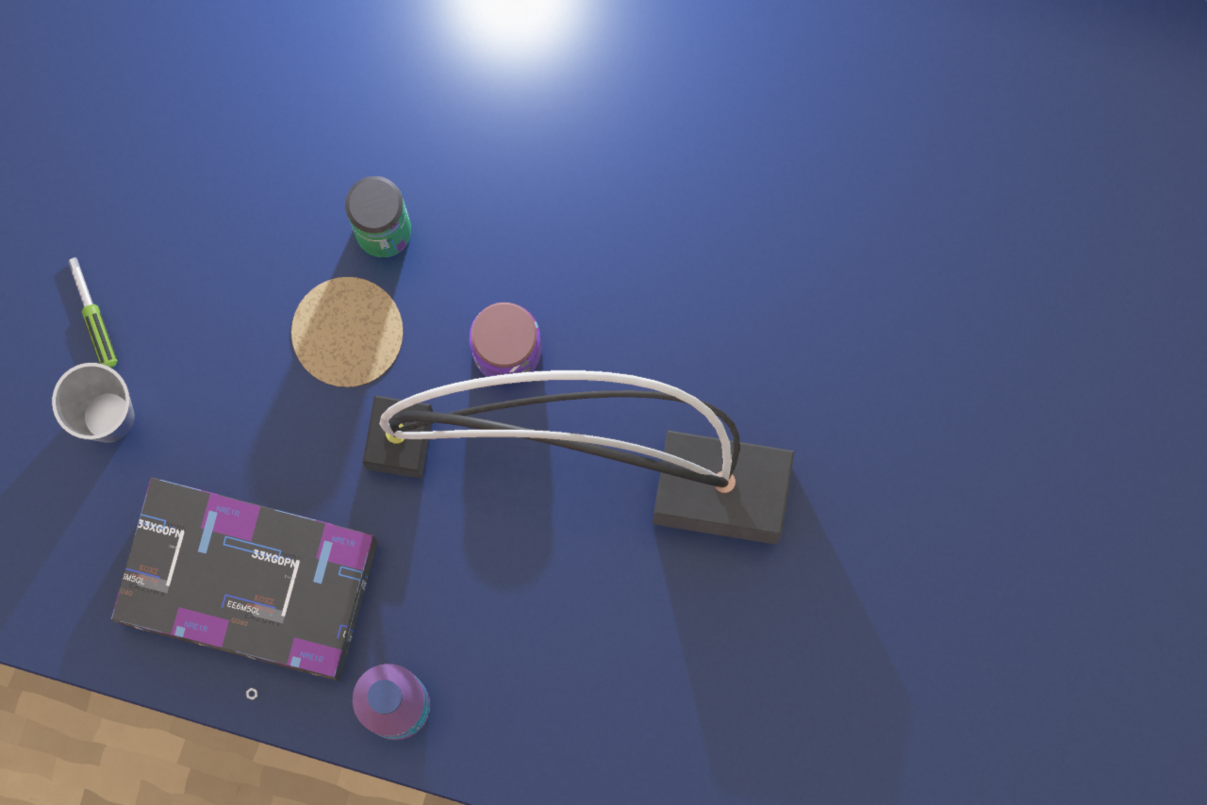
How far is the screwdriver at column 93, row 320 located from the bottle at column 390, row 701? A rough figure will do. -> about 0.5 m
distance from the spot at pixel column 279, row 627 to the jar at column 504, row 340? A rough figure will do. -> about 0.3 m
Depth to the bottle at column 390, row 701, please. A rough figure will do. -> about 3.0 m
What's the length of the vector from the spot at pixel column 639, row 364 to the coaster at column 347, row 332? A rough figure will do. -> about 0.3 m
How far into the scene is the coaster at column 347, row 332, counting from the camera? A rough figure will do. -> about 3.2 m
